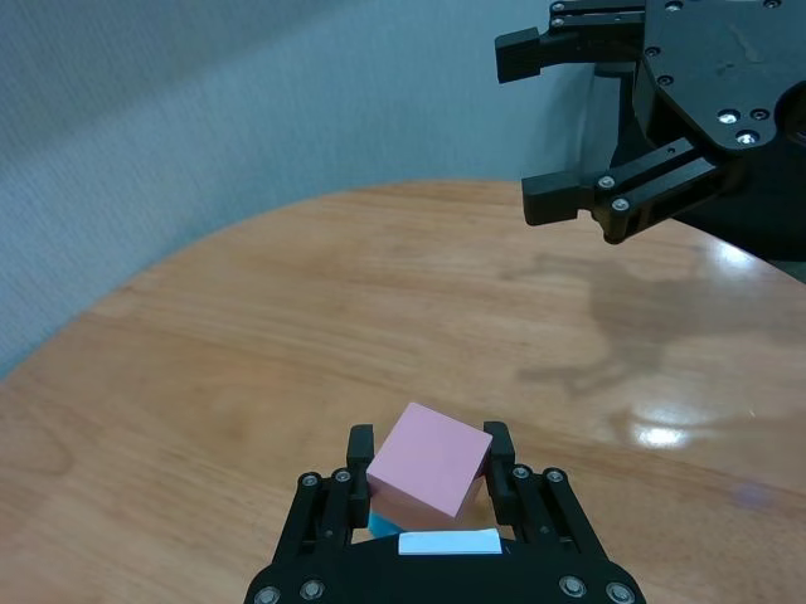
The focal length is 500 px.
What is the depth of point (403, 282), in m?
0.367
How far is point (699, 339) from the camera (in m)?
0.296
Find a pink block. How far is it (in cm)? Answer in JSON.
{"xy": [423, 472], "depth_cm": 14.5}
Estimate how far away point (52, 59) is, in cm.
32.7
